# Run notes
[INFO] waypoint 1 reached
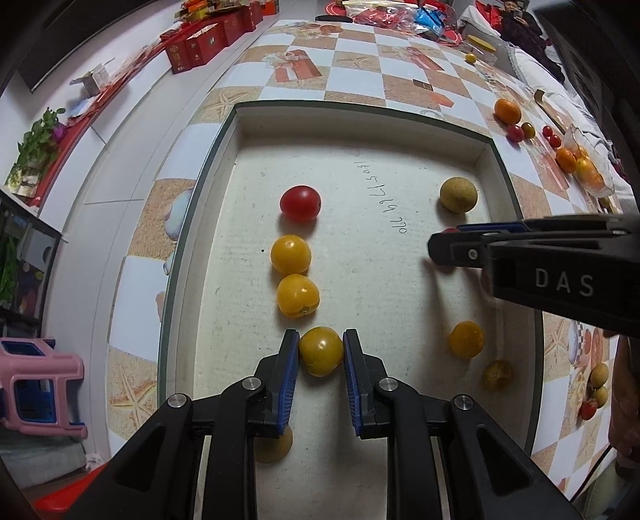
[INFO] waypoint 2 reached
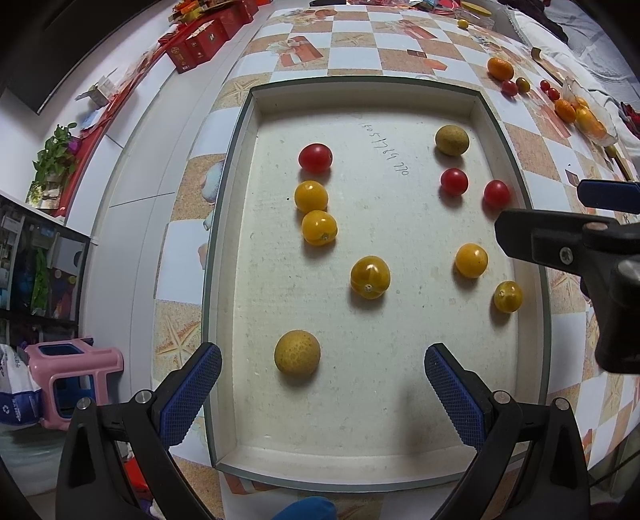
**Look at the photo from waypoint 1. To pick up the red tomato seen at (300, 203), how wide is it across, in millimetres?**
About 24 mm.

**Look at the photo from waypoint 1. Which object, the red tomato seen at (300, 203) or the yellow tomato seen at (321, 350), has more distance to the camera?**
The red tomato.

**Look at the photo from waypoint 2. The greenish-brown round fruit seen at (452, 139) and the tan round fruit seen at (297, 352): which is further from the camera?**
The greenish-brown round fruit.

